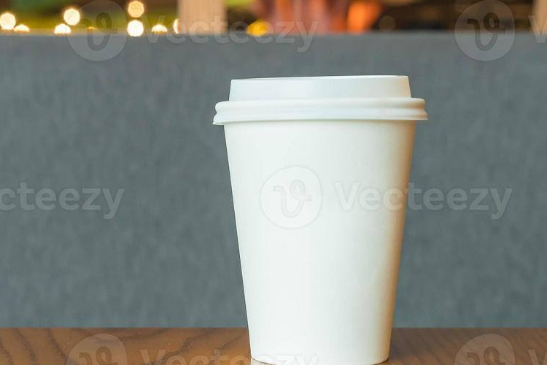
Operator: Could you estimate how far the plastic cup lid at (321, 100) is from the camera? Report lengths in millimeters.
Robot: Roughly 609 millimeters.
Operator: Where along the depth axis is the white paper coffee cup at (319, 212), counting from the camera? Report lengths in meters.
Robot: Approximately 0.615 meters.
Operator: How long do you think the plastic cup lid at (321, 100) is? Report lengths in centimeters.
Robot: Roughly 8.7 centimeters at its longest.
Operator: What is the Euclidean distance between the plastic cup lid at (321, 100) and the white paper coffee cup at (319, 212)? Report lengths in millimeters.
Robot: About 47 millimeters.
